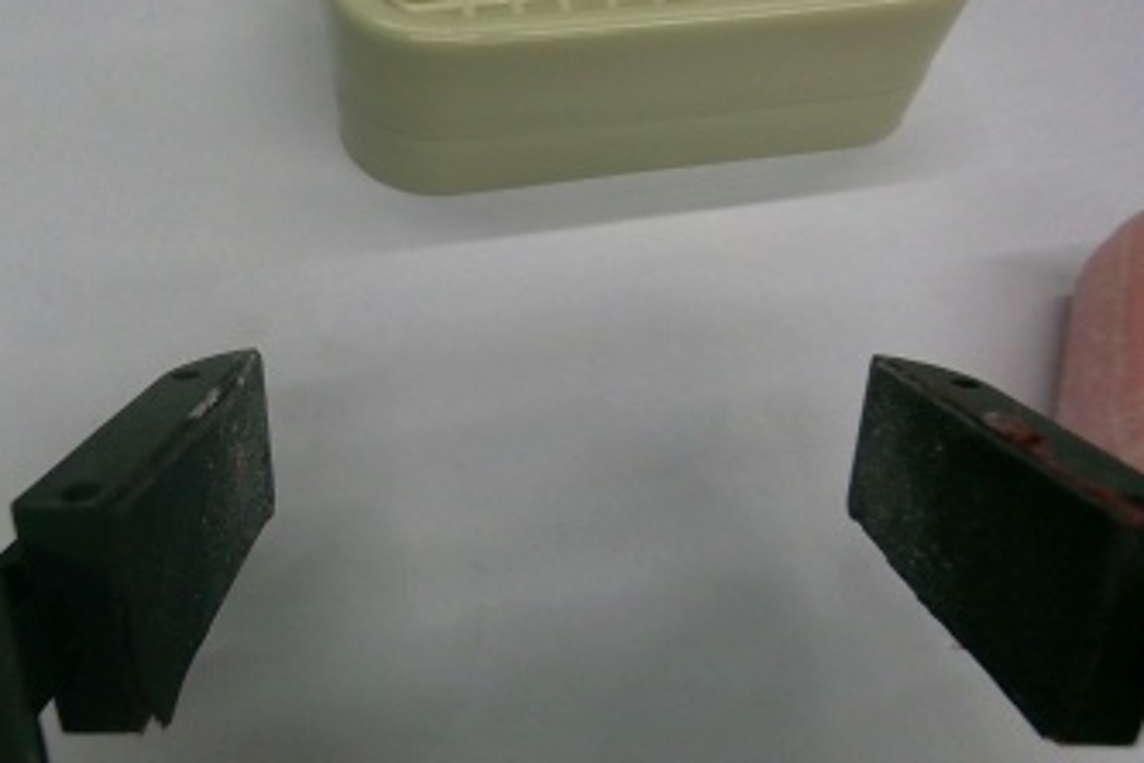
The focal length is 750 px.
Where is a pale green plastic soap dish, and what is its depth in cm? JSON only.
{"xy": [551, 60], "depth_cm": 12.5}
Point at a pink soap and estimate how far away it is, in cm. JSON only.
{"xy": [1138, 376], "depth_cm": 10.4}
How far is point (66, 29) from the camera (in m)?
0.164
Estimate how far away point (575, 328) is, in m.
0.130
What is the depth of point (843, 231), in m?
0.143
